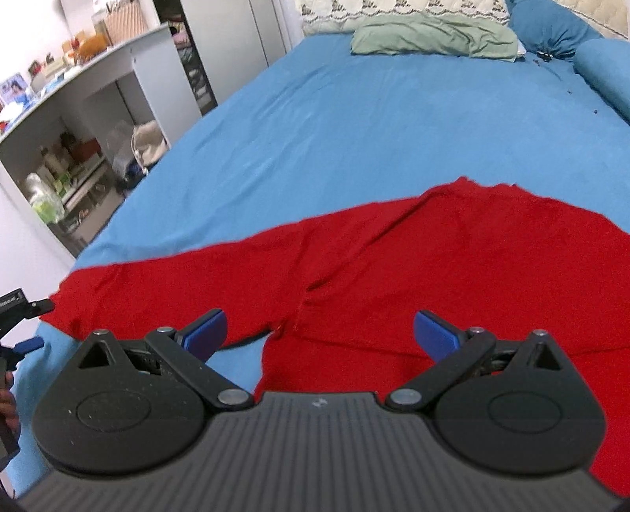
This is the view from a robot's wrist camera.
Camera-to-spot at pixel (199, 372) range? ~6.7 cm
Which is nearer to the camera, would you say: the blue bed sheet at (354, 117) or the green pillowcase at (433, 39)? The blue bed sheet
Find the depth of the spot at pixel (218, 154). ~49.9 cm
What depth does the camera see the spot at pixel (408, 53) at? ~82.7 cm
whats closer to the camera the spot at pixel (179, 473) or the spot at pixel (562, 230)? The spot at pixel (179, 473)
